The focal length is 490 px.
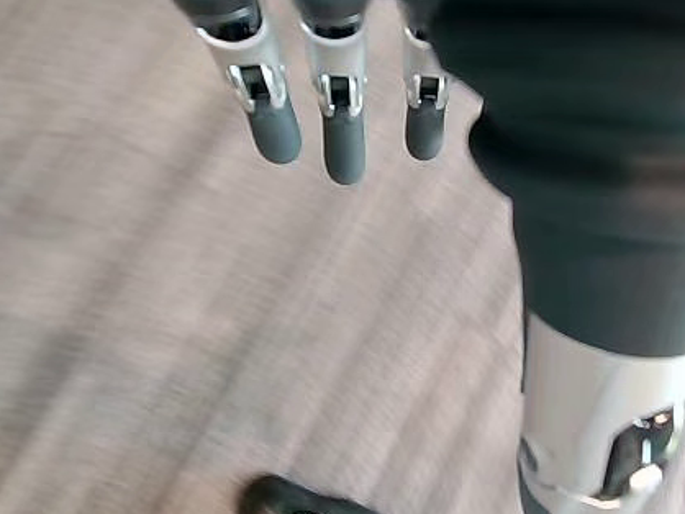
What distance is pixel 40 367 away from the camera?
554mm

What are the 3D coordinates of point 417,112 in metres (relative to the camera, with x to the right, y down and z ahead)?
(0.031, -0.060, 0.201)

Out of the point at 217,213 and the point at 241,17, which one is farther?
the point at 217,213

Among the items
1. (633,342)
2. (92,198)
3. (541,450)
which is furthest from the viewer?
(92,198)

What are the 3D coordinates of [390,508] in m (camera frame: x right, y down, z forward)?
(0.061, 0.309, 0.607)

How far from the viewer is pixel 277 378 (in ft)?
1.933

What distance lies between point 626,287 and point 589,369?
3.7 centimetres

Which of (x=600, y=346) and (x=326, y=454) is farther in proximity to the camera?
(x=326, y=454)

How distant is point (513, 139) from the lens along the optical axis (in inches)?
3.98

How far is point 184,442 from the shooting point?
57.1cm

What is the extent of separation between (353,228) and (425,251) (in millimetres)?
97

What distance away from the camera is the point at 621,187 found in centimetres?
9.0

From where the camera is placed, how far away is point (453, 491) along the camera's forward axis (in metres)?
0.623

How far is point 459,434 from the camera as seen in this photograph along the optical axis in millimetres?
627

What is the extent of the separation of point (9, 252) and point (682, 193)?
1.996 ft

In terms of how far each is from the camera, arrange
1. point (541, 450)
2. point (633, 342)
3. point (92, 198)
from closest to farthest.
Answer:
point (633, 342)
point (541, 450)
point (92, 198)

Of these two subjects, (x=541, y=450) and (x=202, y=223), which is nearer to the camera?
(x=541, y=450)

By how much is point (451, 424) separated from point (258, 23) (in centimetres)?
58.4

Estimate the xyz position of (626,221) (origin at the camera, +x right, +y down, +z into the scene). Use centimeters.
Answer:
(5.9, -0.8, 9.6)

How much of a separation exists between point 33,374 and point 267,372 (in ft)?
0.732

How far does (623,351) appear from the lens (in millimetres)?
122

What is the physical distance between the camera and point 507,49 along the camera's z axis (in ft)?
0.270

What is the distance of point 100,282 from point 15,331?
0.087 metres
